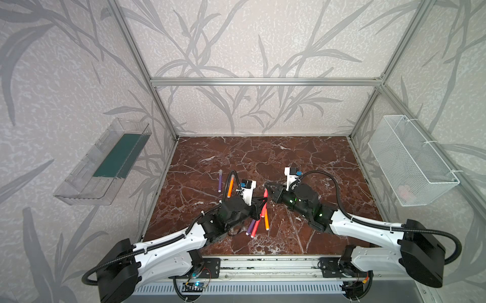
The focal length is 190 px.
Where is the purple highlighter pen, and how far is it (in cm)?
(220, 188), 97.7 cm
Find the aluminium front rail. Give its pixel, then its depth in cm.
(232, 268), 76.4 cm
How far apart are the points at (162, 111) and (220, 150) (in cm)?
40.3
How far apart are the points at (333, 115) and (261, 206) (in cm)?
78.0
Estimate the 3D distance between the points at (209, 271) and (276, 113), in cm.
88.2
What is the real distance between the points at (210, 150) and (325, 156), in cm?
70.7
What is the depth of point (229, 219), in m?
0.595
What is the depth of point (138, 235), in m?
0.884
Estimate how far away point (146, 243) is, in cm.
46.2
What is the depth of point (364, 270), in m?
0.616
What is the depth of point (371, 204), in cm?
93.4
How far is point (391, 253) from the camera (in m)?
0.516
